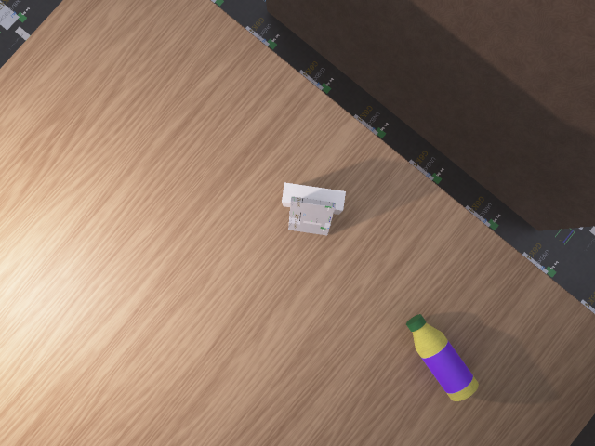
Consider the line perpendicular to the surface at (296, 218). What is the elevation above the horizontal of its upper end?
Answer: 25 degrees
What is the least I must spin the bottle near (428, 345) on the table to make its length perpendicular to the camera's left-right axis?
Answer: 33 degrees
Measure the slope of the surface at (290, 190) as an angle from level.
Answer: 0 degrees
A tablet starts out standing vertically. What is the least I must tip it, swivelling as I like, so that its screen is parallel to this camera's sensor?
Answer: 86 degrees
